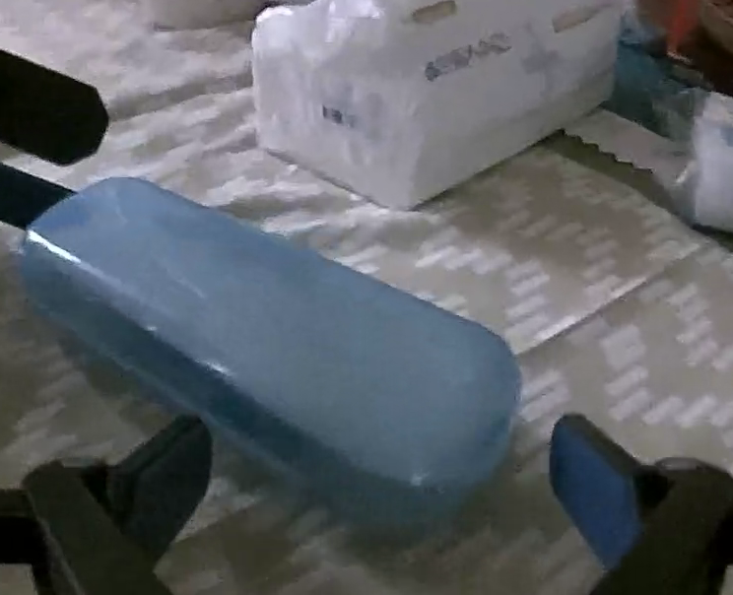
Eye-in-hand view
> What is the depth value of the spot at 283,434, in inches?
About 5.7 in.
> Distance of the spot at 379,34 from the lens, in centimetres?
About 22.5 cm.
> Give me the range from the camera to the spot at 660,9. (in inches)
About 15.3 in.
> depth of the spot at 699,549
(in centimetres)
About 7.2 cm.
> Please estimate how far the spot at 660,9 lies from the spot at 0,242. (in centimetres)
About 37.5 cm.
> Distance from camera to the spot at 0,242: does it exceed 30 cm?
No.
